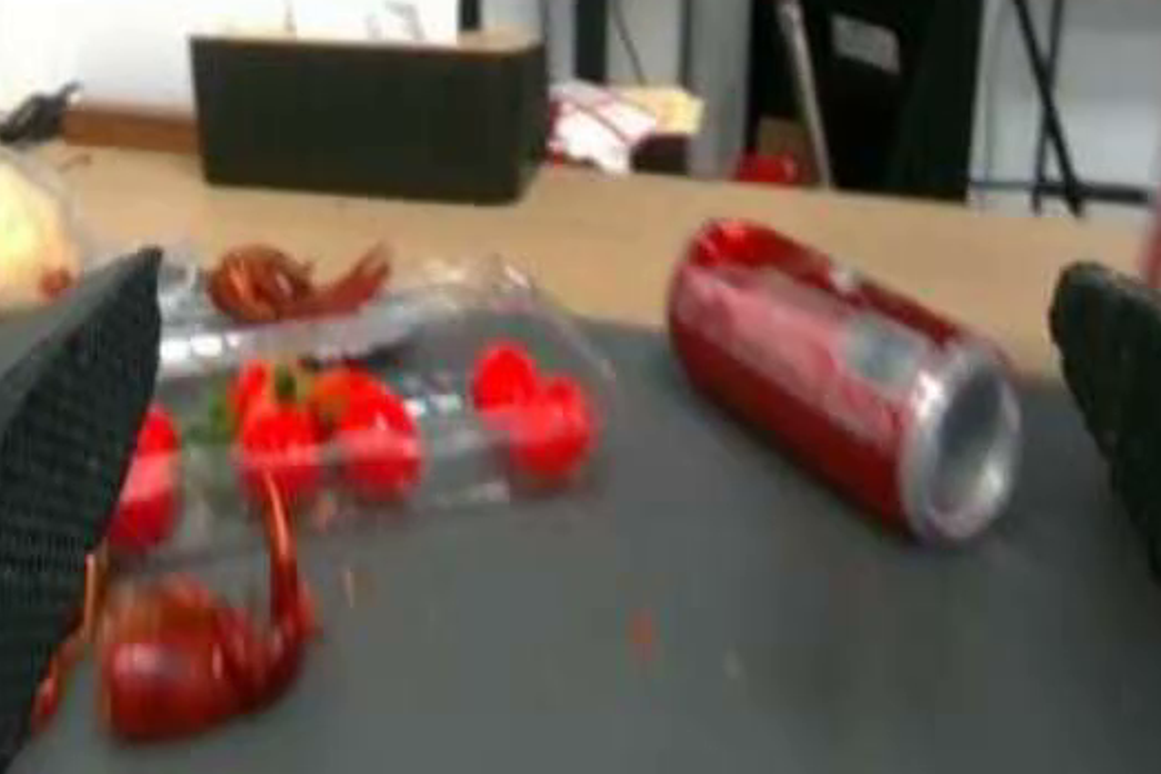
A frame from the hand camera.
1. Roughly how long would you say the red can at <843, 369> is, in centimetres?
It's about 14.7 cm long.
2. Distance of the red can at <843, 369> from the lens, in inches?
The red can at <843, 369> sits about 15.0 in away.
